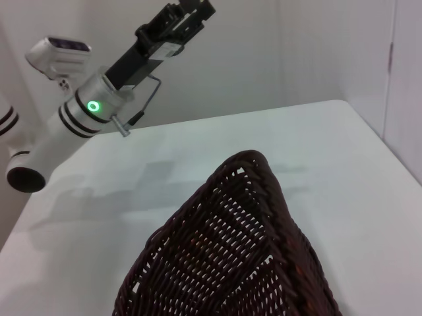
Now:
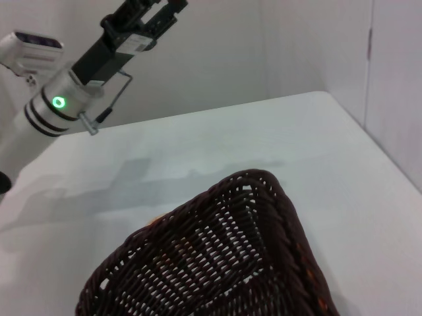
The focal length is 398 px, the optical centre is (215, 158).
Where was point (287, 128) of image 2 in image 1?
[306, 135]
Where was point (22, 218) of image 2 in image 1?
[51, 216]
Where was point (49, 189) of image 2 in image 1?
[76, 188]
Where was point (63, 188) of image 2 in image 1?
[90, 188]
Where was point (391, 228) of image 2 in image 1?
[408, 238]
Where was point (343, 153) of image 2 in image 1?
[361, 162]
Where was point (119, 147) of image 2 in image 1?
[142, 149]
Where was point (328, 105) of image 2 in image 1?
[347, 114]
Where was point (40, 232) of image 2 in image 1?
[69, 230]
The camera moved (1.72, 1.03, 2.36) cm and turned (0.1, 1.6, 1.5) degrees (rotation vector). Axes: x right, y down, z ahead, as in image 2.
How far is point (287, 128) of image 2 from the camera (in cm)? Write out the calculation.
Same point in image 1: (306, 135)
Lens distortion: small
Without the rotation = (306, 135) rotated by (-0.1, -1.6, -1.5) degrees = (294, 134)
Shift in x = 294 - 287 = 7 px, too small to triangulate
Depth by eye ≈ 72.7 cm
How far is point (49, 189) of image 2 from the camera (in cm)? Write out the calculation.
Same point in image 1: (76, 188)
Lens distortion: small
Without the rotation = (76, 188) rotated by (-0.1, -1.6, -1.5) degrees = (64, 193)
Shift in x = 64 - 49 = 15 px
Pixels from centre = 64 - 215 = -151 px
Depth = (focal length * move right - pixels from centre * move ahead) / shift = (398 * 1.72 - (-151) * 2.36) / 15 = (684.56 - (-356.36)) / 15 = 1040.92 / 15 = 69.4 cm
